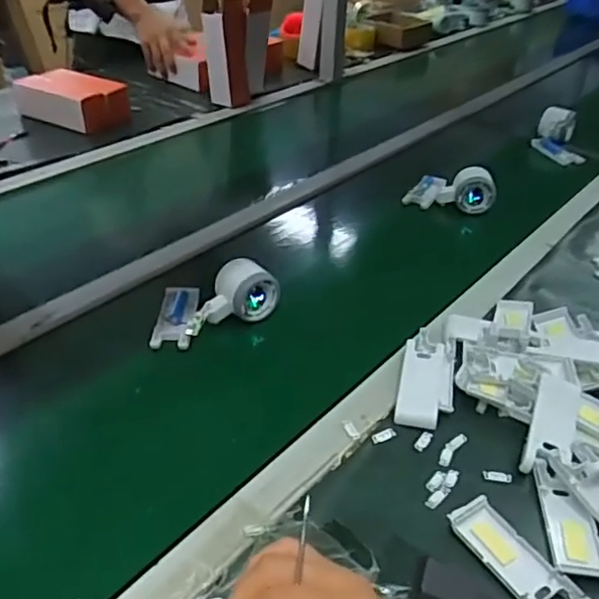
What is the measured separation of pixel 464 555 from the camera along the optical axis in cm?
46.7

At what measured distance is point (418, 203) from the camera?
3.038 feet

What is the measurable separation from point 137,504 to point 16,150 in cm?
85.9

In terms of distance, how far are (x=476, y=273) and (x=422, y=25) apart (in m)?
1.11

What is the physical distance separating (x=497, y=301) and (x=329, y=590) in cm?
49.5

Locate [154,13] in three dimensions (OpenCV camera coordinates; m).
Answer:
(-0.317, -0.626, 1.348)

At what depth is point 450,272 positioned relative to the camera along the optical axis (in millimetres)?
826

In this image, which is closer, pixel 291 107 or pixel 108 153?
pixel 108 153

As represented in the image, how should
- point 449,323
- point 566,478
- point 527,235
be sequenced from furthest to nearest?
1. point 527,235
2. point 449,323
3. point 566,478

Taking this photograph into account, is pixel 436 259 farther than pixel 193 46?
No

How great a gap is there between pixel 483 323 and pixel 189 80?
981 mm

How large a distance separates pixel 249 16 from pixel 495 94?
622 mm

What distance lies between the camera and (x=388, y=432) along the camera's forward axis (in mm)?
561

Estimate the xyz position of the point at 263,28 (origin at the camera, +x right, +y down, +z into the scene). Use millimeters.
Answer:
(-71, -539, 1226)

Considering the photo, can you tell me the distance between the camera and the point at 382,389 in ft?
1.95

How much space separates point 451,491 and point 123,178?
1081mm

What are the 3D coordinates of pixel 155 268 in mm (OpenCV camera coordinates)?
(-182, -39, 781)

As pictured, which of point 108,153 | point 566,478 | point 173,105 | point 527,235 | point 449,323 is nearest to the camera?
point 566,478

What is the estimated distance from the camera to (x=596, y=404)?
56.5 cm

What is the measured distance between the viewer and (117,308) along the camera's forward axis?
738 mm

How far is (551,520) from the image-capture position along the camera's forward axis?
490mm

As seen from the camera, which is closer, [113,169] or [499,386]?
[499,386]

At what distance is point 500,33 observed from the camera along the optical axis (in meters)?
2.10
